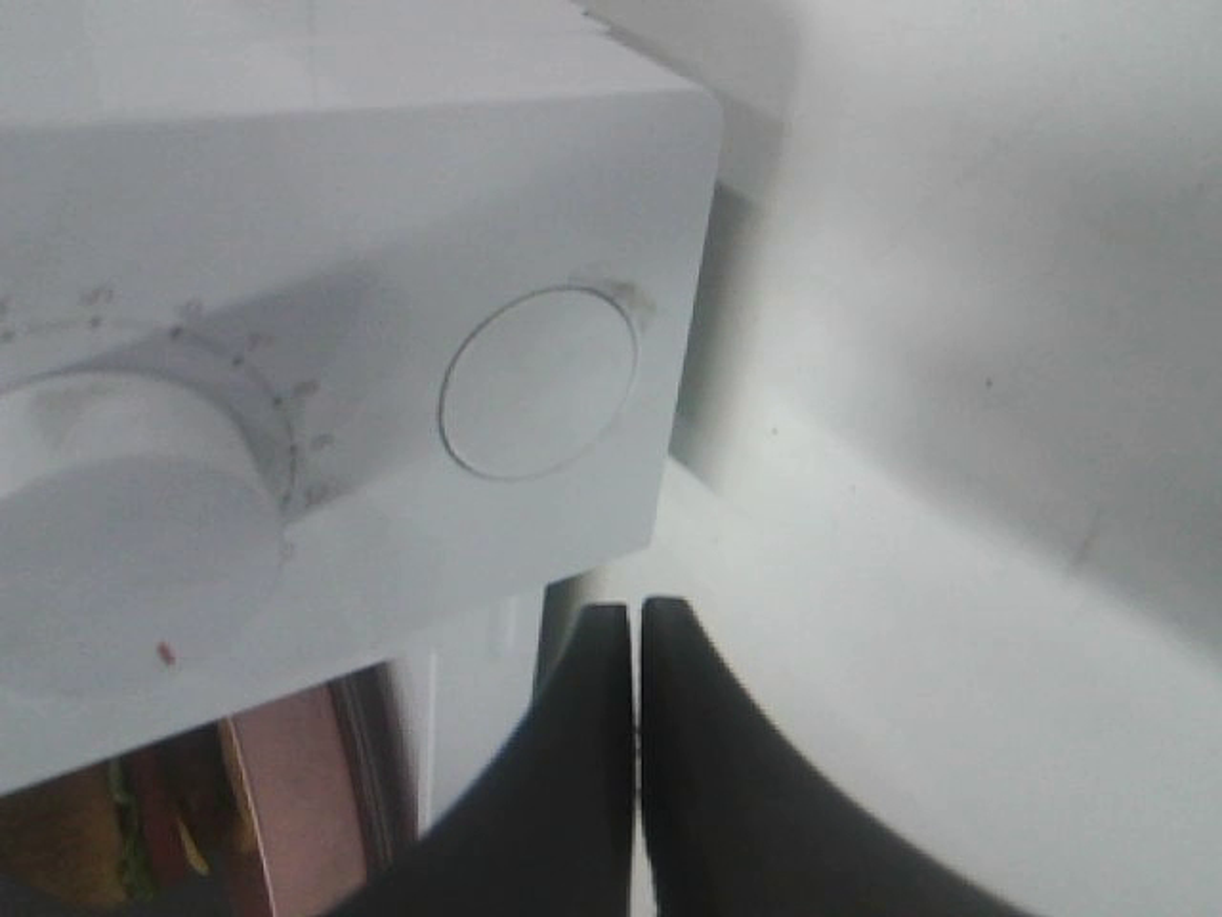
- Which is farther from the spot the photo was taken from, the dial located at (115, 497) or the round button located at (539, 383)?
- the round button
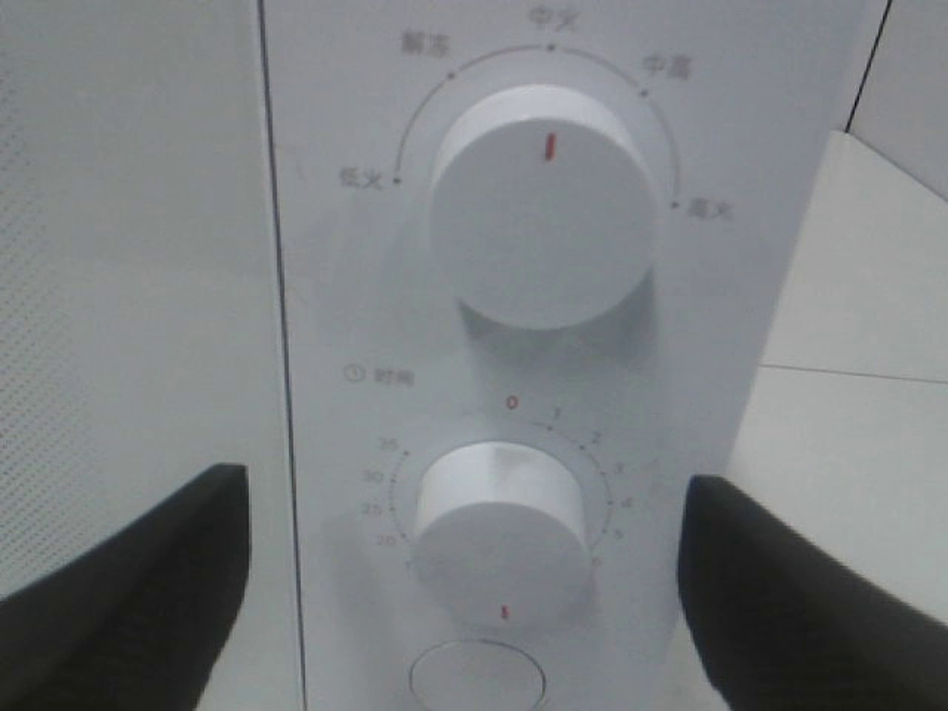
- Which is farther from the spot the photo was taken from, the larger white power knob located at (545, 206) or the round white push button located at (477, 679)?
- the round white push button
